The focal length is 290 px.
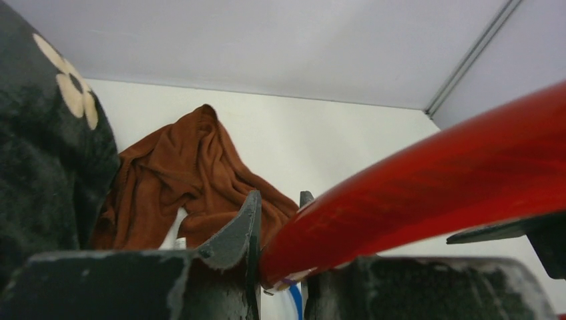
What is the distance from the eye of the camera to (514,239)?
0.61m

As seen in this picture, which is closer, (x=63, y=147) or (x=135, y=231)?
(x=63, y=147)

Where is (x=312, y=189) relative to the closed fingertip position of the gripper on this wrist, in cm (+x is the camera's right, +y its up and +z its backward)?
(4.7, -3.3, -38.7)

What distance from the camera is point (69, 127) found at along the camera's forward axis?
11.79 inches

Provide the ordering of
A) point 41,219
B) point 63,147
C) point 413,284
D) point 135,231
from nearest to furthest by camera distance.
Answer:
point 413,284
point 41,219
point 63,147
point 135,231

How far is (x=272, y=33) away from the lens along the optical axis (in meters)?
0.64

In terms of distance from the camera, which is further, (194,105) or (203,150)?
(194,105)

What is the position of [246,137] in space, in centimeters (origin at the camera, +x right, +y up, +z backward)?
(-8.3, 4.9, -58.4)

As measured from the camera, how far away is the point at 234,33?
0.62 m

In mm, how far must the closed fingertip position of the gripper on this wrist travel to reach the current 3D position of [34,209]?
222

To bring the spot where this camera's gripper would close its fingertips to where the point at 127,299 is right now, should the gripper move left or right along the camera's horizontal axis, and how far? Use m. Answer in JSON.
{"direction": "left", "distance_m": 0.016}

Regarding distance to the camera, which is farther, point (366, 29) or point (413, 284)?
point (366, 29)

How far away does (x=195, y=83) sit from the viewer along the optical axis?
2.202ft

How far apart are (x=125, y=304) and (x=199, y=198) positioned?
0.42m

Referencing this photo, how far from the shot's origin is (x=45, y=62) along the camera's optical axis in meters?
0.29

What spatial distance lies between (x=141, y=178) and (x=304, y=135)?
0.36m

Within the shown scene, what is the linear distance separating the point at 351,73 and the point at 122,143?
0.59 m

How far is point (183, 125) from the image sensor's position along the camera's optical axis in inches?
19.28

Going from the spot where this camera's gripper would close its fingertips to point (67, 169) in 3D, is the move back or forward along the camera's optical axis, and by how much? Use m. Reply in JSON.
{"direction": "forward", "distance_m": 0.144}

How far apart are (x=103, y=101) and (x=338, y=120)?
51.7 cm

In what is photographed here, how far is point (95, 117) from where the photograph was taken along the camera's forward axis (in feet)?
1.20

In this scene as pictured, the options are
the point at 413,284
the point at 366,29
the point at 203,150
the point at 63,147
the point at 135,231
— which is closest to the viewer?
the point at 413,284

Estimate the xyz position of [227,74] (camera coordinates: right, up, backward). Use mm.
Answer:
(-141, 206, -682)

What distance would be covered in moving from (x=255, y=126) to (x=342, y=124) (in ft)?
0.80

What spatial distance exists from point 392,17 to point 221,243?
785 mm

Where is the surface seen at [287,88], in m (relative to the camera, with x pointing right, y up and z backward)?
(-0.001, 0.192, -0.762)

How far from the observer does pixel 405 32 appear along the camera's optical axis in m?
0.75
